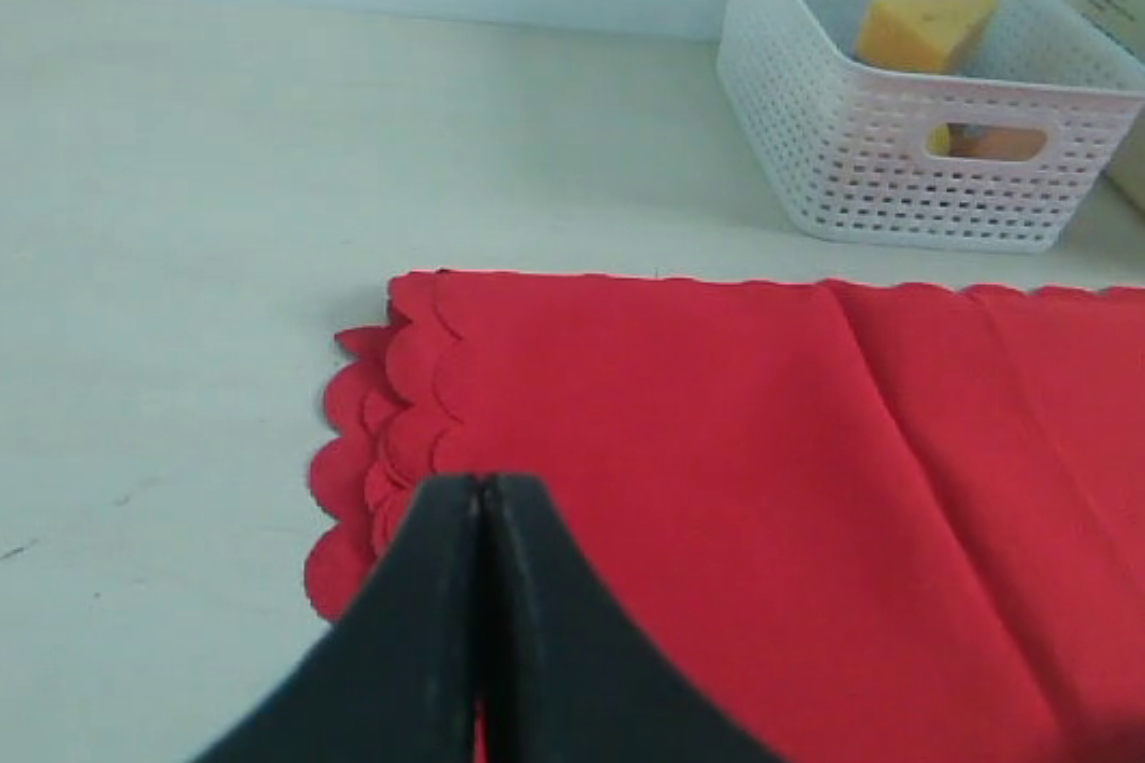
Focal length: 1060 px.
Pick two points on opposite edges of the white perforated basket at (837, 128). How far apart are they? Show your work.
Real size ≈ 21.9 cm
Opposite edges: (720, 68), (1141, 105)
Size in the image = sqrt((1141 - 720)^2 + (105 - 68)^2) = 423 px
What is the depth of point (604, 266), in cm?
46.6
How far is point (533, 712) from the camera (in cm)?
7.2
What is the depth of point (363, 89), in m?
0.577
